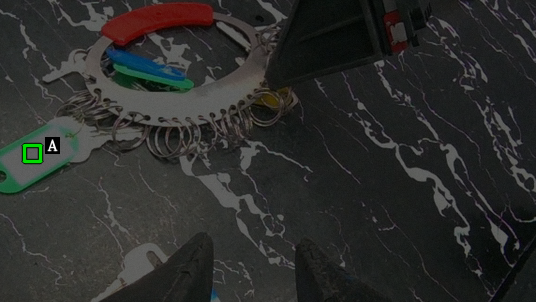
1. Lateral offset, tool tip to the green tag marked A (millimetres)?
115 left
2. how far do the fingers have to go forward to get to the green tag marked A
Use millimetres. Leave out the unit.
68
